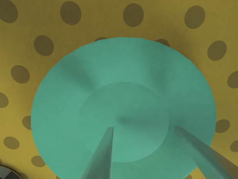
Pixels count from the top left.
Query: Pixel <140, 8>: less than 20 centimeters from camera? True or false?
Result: true
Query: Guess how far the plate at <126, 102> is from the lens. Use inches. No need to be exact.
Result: 5 inches
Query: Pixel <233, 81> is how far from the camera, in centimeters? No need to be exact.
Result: 13 centimeters
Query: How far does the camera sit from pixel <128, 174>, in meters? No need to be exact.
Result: 0.15 meters
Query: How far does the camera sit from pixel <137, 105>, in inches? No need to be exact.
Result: 5 inches
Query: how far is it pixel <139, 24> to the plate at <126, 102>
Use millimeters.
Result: 81 millimeters
